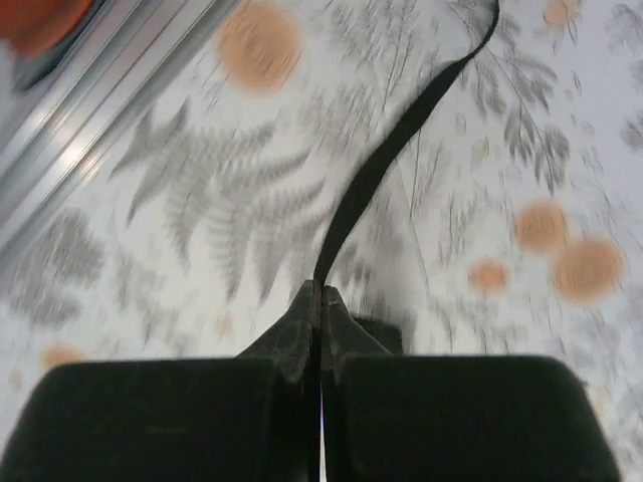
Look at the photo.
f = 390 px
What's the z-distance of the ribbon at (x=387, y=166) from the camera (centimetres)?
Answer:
Maybe 21.0 centimetres.
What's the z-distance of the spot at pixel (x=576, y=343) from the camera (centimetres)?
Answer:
Maybe 24.3 centimetres.
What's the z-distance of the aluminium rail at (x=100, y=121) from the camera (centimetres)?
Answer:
Maybe 22.1 centimetres.
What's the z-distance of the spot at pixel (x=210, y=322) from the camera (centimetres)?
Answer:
Maybe 25.1 centimetres.
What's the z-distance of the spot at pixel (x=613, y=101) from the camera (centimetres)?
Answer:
Maybe 19.4 centimetres.
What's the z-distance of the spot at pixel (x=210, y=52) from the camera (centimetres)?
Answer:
Maybe 19.5 centimetres.
